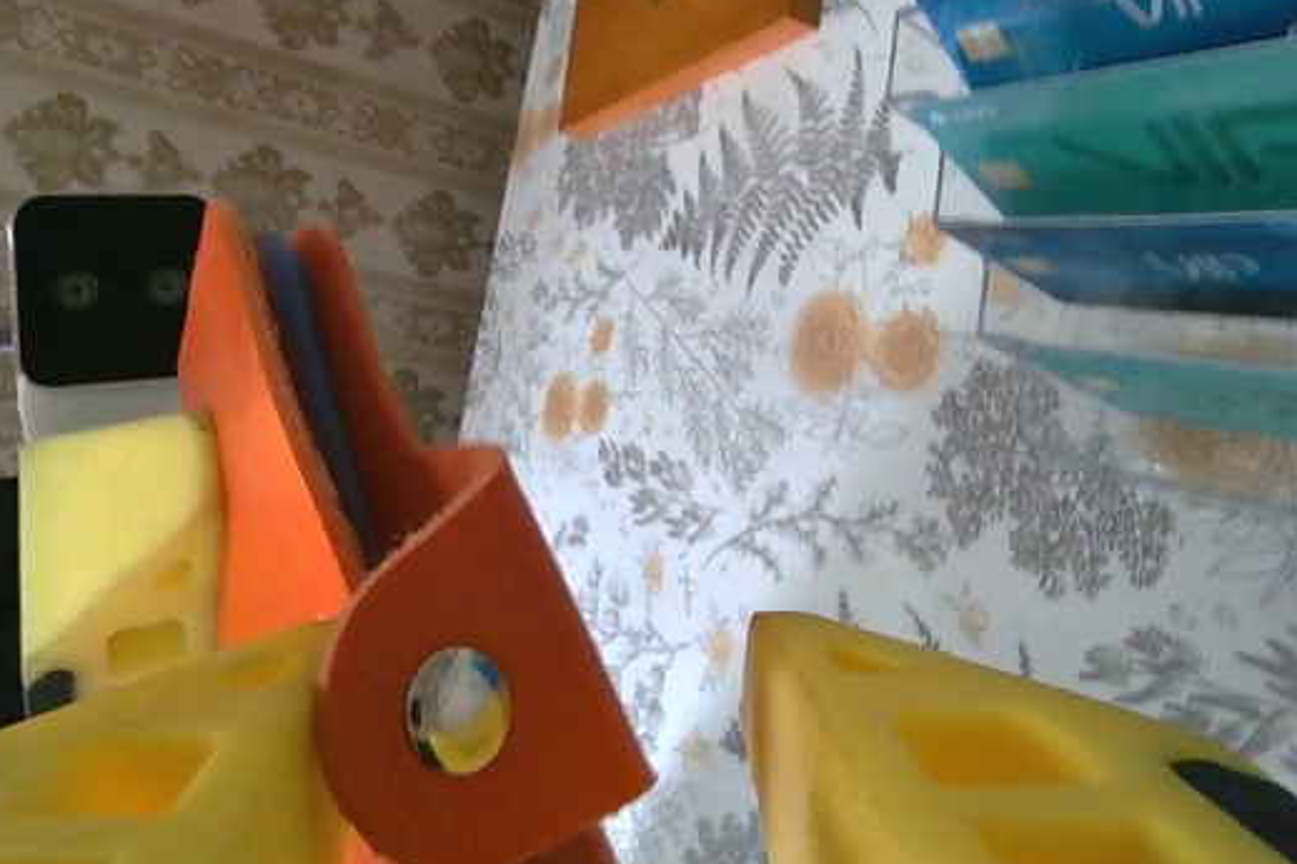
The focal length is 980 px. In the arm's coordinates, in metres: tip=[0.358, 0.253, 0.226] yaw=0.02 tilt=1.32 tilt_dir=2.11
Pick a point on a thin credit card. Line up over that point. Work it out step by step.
Thin credit card: pixel (1270, 264)
Going straight down, the gripper lands: right of the picture
Error right in the picture ≈ 0.013 m, ignoring height (the point only appears left of the landing spot because of the viewpoint)
Error up in the picture ≈ 0.082 m
Picture right, in the arm's axes = (cos(yaw), sin(yaw)) = (cos(0.02), sin(0.02)) = (1.000, 0.020)
Picture up, in the arm's axes = (-sin(yaw), cos(yaw)) = (-0.020, 1.000)
Move = error right * picture right + error up * picture up = 0.013 * (1.000, 0.020) + 0.082 * (-0.020, 1.000) = (0.011, 0.082) m
New position = tip + move = (0.358, 0.253) + (0.011, 0.082) = (0.369, 0.335) m
Length of the move = sqrt(0.011^2 + 0.082^2) = 0.083 m
Lined up already (within 0.02 m)? 0.083 >= 0.02, so no
